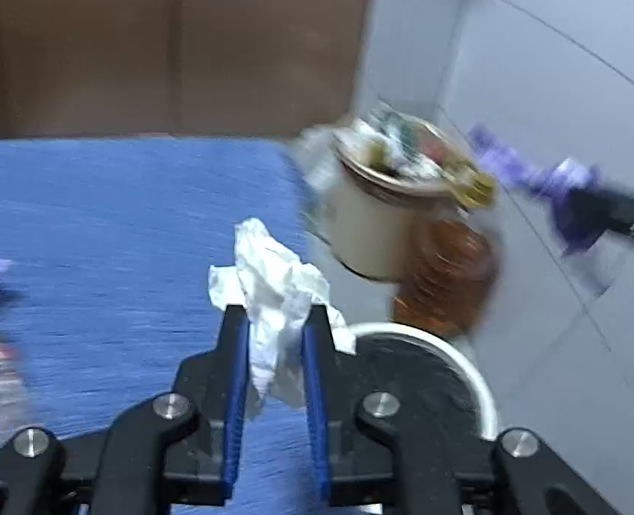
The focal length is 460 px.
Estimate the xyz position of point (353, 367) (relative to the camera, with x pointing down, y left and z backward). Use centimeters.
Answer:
(2.4, -0.8, -9.9)

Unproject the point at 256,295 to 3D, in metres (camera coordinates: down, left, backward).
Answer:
(0.010, 0.016, -0.123)

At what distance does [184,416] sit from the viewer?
0.253 ft

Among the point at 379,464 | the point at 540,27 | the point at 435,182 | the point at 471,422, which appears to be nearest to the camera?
the point at 379,464

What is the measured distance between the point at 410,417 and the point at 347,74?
1.112 m

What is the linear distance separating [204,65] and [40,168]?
0.707m

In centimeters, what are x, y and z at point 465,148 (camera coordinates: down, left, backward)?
(-21.8, -31.3, -89.9)

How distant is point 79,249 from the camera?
1.054 feet

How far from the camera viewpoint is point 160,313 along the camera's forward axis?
0.295m

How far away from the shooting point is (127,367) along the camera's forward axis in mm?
262

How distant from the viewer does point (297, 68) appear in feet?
3.413

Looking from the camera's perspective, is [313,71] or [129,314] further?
[313,71]

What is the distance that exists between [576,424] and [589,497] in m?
0.682

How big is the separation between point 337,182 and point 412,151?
16.6cm

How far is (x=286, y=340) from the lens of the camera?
122mm

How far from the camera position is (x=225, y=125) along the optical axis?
1.115 metres

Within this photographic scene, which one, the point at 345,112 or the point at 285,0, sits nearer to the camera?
the point at 285,0

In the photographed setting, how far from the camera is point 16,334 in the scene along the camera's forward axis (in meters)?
0.258

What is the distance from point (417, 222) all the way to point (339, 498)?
78.0 cm

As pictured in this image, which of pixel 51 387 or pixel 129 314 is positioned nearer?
pixel 51 387

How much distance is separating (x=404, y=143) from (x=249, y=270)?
2.643ft

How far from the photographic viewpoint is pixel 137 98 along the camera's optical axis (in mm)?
1005

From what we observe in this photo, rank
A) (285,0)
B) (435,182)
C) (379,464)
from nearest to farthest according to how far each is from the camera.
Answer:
(379,464)
(435,182)
(285,0)
